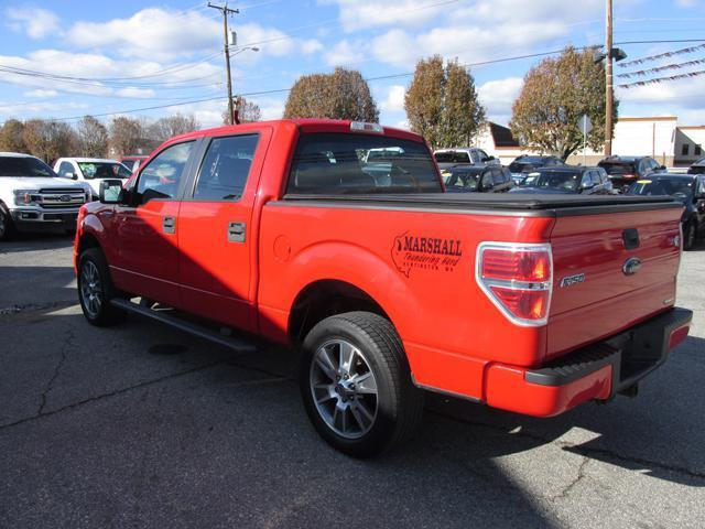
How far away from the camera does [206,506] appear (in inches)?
110

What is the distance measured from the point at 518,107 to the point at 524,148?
135 inches

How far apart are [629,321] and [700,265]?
823 cm

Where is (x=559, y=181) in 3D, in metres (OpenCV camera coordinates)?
(5.09, -2.05, 14.00)

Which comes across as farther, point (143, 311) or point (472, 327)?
point (143, 311)

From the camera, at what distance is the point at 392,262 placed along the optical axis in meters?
2.90

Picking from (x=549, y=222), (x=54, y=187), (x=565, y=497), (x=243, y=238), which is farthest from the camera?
(x=54, y=187)

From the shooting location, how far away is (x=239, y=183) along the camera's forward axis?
13.1 feet

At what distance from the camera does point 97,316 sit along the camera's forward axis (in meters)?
5.84

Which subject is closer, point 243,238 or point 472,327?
point 472,327

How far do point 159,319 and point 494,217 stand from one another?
3129 millimetres

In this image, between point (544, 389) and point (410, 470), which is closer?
point (544, 389)

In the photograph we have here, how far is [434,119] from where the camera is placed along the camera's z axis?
41625mm

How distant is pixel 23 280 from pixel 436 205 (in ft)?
25.7

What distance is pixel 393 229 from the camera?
2.89m

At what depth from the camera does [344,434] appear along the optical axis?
10.7 ft

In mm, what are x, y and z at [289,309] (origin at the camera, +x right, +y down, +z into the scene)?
(-399, 281, 3582)

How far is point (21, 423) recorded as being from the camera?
146 inches

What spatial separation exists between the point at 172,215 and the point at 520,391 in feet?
10.2

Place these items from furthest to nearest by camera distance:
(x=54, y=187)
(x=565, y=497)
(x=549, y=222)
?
(x=54, y=187) > (x=565, y=497) > (x=549, y=222)

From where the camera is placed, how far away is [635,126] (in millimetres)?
62219

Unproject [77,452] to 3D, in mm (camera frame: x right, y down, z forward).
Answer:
(-1604, 1096, 3314)

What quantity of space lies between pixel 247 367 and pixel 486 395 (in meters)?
2.63
